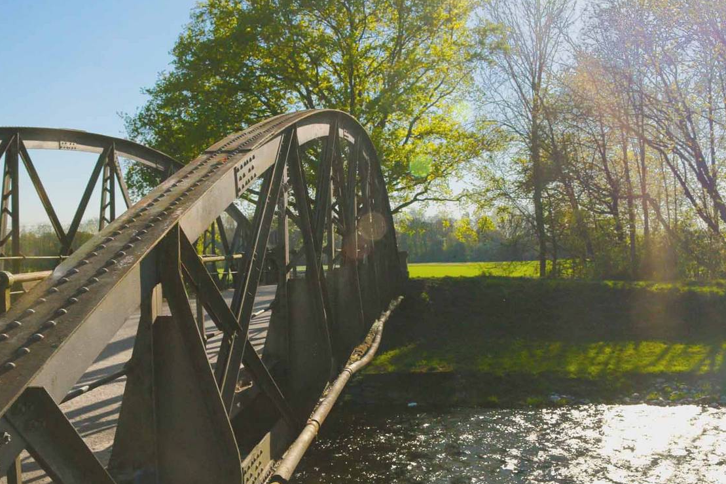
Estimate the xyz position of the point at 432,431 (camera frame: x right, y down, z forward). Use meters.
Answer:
(1.16, 3.17, 12.08)

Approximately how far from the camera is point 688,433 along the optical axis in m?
11.4

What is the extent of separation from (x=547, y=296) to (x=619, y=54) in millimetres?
9003

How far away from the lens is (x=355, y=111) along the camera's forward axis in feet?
90.5

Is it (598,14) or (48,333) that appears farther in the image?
(598,14)

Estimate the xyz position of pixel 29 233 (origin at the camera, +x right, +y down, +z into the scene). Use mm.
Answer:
(-17639, -449, 38072)

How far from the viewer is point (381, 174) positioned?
12733 millimetres

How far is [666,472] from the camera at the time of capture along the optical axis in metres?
9.50

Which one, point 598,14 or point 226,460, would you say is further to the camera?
point 598,14

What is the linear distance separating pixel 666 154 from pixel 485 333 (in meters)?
11.0

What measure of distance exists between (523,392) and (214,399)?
11750 millimetres

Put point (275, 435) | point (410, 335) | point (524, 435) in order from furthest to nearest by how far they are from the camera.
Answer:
1. point (410, 335)
2. point (524, 435)
3. point (275, 435)

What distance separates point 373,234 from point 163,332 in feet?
31.3

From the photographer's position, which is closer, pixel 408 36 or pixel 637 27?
pixel 637 27

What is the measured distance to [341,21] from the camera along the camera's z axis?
27949 millimetres

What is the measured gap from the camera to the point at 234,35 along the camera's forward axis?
27.5 m

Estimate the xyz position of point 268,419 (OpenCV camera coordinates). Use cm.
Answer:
(-96, 180, 733)

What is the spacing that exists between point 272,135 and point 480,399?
32.7 ft

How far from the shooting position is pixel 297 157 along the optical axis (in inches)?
250

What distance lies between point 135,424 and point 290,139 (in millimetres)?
3182

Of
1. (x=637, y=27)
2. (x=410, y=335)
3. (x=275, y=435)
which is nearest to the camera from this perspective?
(x=275, y=435)

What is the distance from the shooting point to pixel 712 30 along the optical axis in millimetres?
21047

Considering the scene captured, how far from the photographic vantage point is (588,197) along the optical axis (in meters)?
26.8
